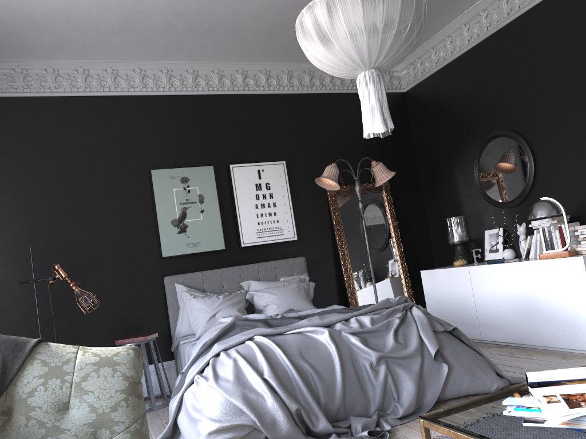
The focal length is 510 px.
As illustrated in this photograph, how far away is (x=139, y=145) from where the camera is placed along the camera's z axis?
19.9 feet

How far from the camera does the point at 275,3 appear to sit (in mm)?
5270

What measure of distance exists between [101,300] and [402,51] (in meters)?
4.34

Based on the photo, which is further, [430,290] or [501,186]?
[430,290]

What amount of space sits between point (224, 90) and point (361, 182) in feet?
7.35

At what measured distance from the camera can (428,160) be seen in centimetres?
728

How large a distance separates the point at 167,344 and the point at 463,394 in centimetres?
346

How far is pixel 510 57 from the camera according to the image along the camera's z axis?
18.8 ft

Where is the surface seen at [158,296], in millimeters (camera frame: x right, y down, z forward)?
(-1575, 787, 5928)

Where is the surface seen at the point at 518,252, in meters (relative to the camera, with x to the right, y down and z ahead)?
(2.65, 0.27, 5.94)

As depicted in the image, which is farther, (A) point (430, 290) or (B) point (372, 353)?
(A) point (430, 290)

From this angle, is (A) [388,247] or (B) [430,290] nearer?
(B) [430,290]

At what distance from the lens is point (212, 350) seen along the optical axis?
3.86m

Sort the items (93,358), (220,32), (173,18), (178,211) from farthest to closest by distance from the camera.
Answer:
1. (178,211)
2. (220,32)
3. (173,18)
4. (93,358)

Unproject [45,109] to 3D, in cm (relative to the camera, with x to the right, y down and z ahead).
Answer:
(-280, -136, 574)

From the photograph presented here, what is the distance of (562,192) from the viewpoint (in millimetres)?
5311

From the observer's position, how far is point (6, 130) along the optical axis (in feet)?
18.3

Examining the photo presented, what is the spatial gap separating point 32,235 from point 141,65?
2355 mm

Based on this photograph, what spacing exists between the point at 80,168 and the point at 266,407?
3.87m

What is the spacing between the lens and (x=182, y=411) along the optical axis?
363 cm

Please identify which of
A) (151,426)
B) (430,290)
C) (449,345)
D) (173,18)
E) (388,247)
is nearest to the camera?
(449,345)

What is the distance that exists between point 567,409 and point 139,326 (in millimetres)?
5108

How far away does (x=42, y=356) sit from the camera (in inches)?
74.7
